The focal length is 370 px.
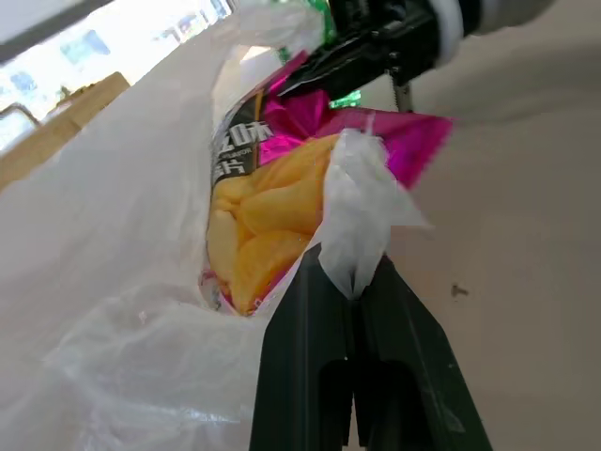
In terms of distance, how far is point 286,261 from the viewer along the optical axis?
0.12 m

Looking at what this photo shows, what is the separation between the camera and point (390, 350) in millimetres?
60

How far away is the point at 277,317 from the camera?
0.224 ft

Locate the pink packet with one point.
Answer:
[413,141]

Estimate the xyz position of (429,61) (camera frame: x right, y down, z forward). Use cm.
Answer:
(7.4, -9.3, 20.5)

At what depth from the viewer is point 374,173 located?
0.08 m

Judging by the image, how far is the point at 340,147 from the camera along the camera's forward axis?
0.09 meters

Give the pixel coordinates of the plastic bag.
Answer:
(123, 236)

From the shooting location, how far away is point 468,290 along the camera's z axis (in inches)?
6.47

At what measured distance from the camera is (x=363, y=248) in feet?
0.24

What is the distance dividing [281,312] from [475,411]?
35 millimetres

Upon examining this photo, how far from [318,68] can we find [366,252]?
0.14m

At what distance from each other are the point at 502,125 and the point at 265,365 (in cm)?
22.5

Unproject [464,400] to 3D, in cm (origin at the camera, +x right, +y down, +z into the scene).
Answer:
(2.6, 2.7, 5.6)

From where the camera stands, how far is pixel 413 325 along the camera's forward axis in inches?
2.54
